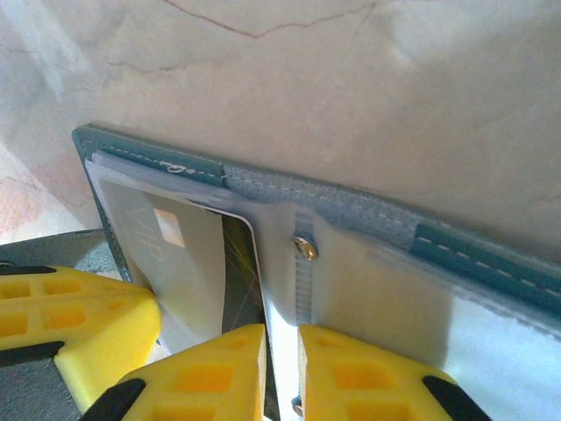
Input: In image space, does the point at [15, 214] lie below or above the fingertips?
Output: In the picture, the point at [15, 214] is above the fingertips.
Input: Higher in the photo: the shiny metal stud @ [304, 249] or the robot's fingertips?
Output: The shiny metal stud @ [304, 249] is higher in the photo.
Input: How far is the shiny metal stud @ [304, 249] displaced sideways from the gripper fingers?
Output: That's 0.5cm to the right.
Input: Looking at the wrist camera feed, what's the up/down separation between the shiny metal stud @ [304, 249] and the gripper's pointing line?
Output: I'd say 3.2cm up.
